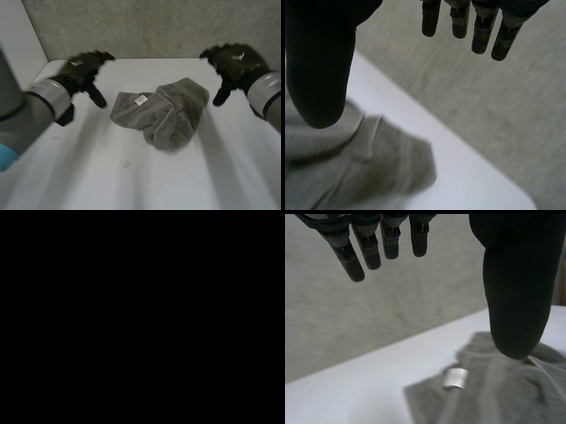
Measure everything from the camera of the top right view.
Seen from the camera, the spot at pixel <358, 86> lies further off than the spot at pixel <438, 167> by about thirteen centimetres.
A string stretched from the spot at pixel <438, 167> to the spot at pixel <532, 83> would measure forty-three centimetres.
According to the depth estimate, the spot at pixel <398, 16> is seventy-four centimetres from the camera.
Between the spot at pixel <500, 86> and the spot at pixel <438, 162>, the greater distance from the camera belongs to the spot at pixel <500, 86>.
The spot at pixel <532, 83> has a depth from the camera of fifty-nine centimetres.
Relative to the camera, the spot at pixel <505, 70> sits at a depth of sixty-two centimetres.
